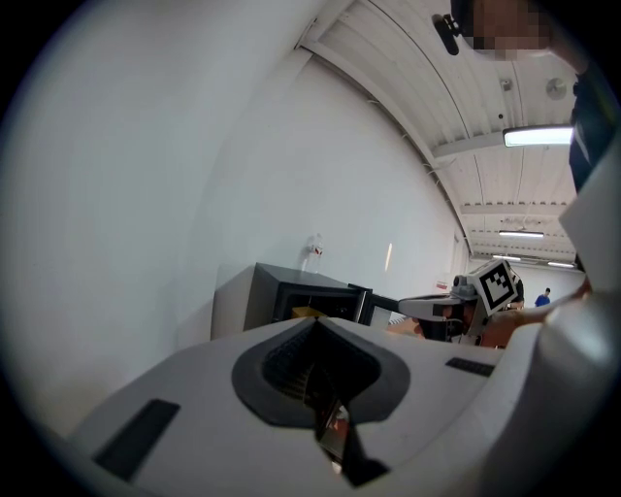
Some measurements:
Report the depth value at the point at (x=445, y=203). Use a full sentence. By my estimate, the point at (x=445, y=203) is 220.1 cm from the camera.
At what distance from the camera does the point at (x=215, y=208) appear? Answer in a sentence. The distance between the camera and the point at (x=215, y=208) comes out to 57.7 cm.
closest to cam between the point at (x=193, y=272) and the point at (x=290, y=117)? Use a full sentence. Between the point at (x=290, y=117) and the point at (x=193, y=272), the nearer to the camera turns out to be the point at (x=193, y=272).
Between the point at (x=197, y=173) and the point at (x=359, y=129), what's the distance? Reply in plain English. Straight-line distance, the point at (x=197, y=173) to the point at (x=359, y=129): 120.9 cm.
